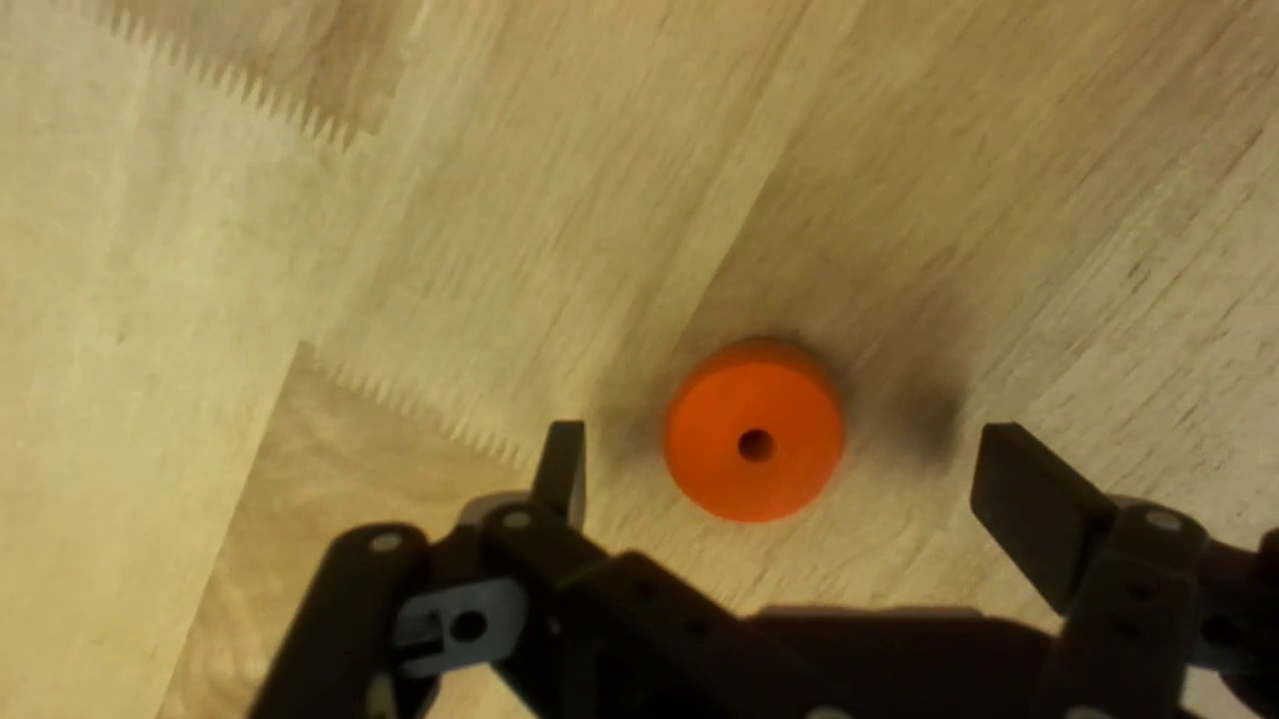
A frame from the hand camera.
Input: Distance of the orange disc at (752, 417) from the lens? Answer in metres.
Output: 0.147
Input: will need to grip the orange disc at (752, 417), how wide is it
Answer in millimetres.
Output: 36
